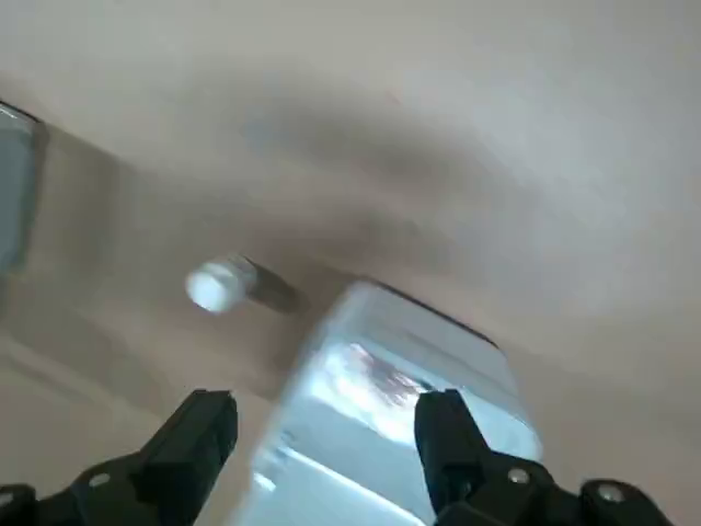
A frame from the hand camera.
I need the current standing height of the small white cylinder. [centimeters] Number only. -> 5.9
